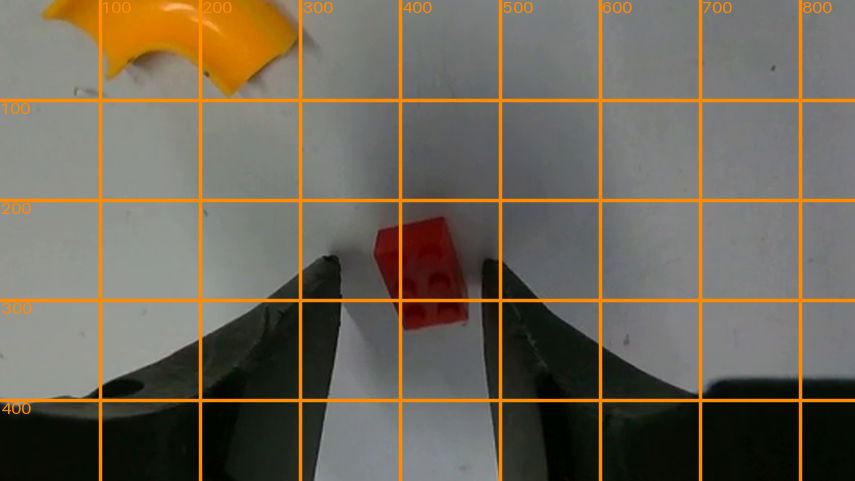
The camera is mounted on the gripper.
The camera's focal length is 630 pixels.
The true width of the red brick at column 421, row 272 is 17 mm.
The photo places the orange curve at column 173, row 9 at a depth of 113 mm.
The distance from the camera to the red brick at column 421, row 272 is 142 mm.
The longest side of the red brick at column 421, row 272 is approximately 25 mm.
